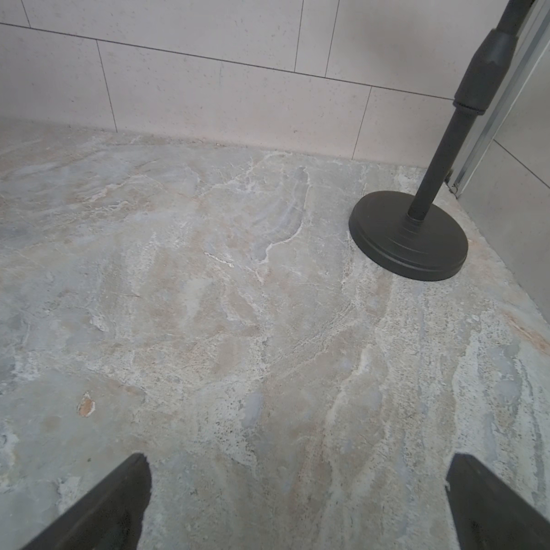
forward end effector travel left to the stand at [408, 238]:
20.4 centimetres.
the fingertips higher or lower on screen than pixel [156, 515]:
Higher.
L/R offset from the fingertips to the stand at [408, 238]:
Right: 9.6 centimetres.
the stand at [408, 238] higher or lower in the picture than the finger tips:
Higher.
